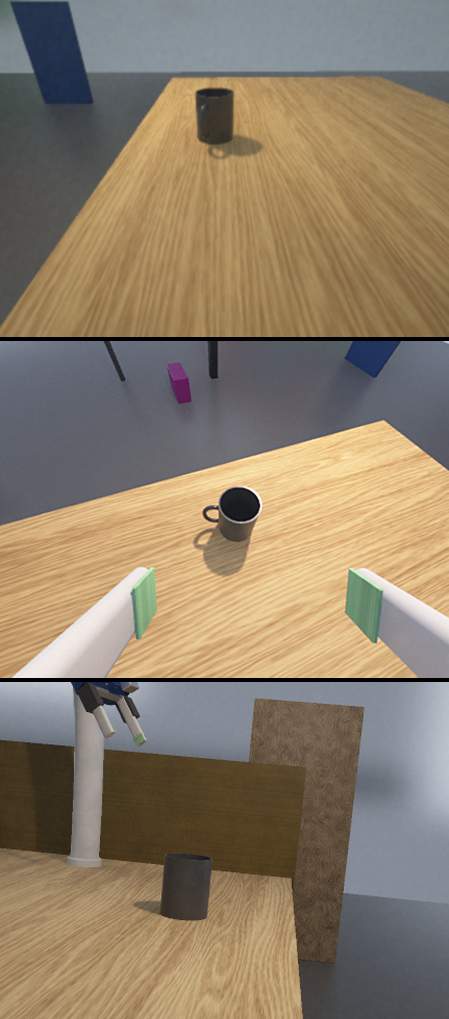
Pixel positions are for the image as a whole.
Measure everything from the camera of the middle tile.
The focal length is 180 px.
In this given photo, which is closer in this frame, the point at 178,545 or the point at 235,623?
the point at 235,623

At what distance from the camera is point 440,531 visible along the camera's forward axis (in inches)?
17.99

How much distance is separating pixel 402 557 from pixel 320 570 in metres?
0.21

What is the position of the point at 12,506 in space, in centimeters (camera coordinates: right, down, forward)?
(-143.7, -2.1, 118.8)

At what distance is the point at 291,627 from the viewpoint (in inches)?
13.71

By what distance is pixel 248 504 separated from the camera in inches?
16.56

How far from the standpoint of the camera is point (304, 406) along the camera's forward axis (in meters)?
1.83

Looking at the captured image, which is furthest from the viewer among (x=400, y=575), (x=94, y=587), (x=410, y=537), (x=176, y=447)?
(x=176, y=447)

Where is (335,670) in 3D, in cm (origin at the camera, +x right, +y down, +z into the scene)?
(20.2, 29.3, 31.8)

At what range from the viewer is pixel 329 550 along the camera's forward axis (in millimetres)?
425

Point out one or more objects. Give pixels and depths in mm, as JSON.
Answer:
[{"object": "mug", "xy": [237, 510], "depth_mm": 465}]

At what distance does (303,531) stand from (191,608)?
32.2 centimetres

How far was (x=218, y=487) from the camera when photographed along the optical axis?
508mm

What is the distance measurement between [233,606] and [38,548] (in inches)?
18.63

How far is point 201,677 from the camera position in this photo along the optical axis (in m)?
0.31

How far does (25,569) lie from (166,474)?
3.415 ft

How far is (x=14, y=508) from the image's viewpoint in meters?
1.18

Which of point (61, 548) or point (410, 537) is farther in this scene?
point (410, 537)
